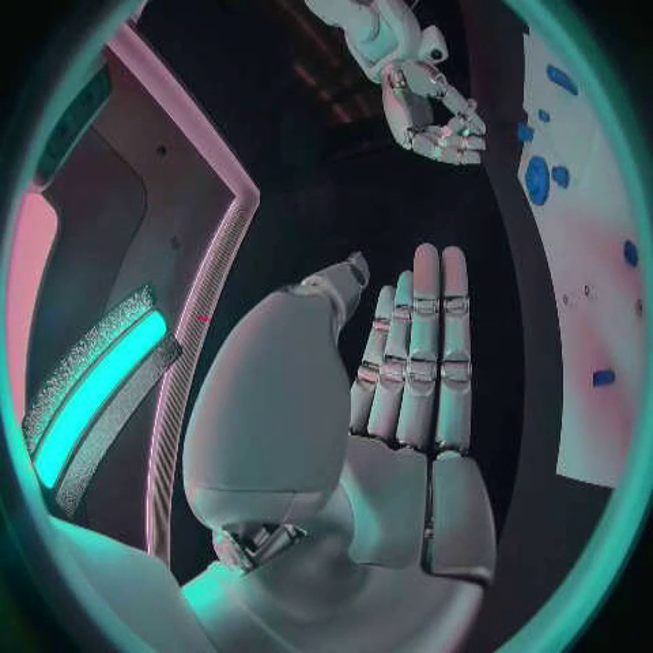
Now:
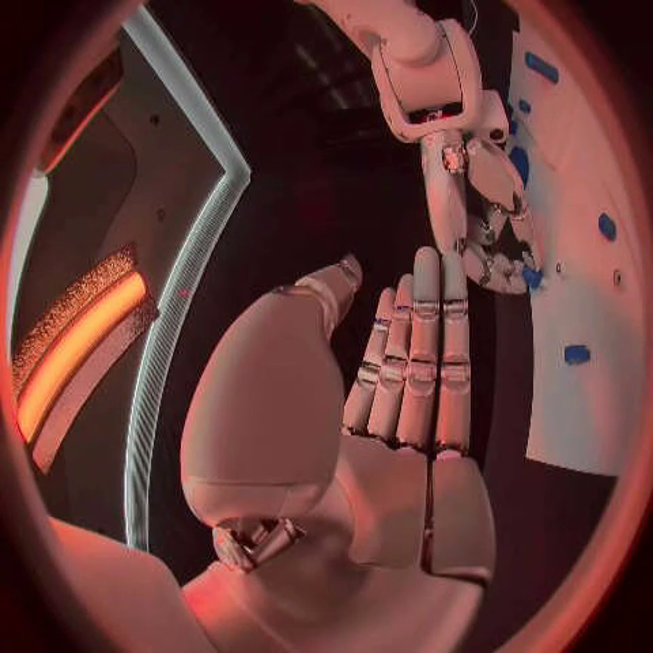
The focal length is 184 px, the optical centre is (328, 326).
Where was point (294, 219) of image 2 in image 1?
[306, 240]
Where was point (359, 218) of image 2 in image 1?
[372, 232]
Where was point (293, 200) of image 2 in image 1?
[303, 220]
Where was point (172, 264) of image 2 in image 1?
[187, 293]
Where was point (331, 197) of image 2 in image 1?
[342, 214]
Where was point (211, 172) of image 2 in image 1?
[221, 198]
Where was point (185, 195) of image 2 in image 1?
[196, 223]
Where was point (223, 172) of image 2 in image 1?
[233, 197]
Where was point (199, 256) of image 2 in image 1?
[214, 283]
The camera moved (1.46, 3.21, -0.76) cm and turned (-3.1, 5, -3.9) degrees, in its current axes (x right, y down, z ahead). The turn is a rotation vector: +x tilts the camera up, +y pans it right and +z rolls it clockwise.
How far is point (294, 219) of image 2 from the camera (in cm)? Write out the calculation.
In image 1: (306, 240)
Lens distortion: too large to triangulate
Depth by eye: about 110.1 cm
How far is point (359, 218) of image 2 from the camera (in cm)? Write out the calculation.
In image 1: (372, 232)
Lens distortion: too large to triangulate
Depth by eye: about 92.5 cm
